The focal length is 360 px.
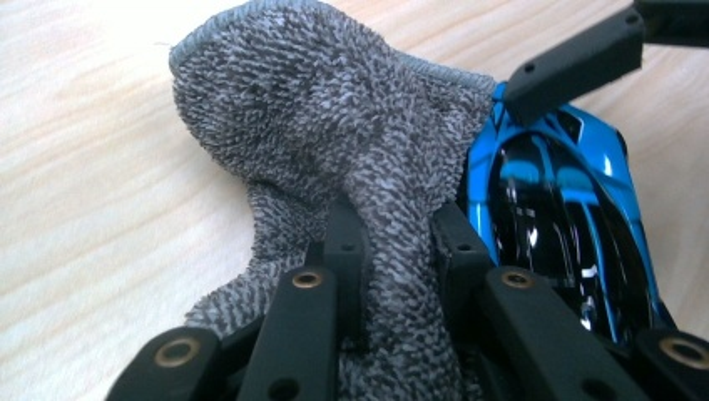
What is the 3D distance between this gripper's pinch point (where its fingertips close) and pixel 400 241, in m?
0.036

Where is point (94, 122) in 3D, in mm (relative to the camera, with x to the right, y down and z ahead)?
(-94, -28, 131)

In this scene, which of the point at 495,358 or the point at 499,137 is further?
the point at 499,137

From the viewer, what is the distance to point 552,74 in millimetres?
112

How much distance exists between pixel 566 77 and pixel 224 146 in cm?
10.4

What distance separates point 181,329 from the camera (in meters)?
0.060

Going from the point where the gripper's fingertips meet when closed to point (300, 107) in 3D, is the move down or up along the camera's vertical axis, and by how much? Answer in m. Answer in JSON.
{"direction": "up", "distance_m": 0.030}

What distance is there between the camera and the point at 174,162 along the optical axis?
0.129 meters

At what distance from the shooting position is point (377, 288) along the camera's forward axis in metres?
0.075

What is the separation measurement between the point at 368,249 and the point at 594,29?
0.321 ft

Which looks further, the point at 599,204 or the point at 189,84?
the point at 599,204

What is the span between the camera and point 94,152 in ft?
0.414

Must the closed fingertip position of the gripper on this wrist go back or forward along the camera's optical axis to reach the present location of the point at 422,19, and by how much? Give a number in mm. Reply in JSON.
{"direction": "forward", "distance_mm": 67}

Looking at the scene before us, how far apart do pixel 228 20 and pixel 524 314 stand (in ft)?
0.288

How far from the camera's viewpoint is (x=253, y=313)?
3.19 inches

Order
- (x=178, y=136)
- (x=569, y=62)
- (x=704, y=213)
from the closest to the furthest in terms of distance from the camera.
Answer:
(x=569, y=62), (x=178, y=136), (x=704, y=213)

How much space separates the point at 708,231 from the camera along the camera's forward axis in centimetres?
15.1

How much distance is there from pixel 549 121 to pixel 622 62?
30mm

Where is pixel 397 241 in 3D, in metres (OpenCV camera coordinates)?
(0.009, 0.009, 0.078)

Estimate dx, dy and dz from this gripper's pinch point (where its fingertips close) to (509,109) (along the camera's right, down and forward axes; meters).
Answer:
(0.043, -0.038, 0.009)

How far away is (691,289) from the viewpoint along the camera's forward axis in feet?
0.455

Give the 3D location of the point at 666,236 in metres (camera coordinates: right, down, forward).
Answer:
(0.128, 0.015, 0.147)

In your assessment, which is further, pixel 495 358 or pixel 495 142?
pixel 495 142

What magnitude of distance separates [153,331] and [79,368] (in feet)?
0.065

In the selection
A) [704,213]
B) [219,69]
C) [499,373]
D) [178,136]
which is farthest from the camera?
[704,213]

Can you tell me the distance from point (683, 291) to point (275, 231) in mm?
155

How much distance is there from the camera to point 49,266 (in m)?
0.109
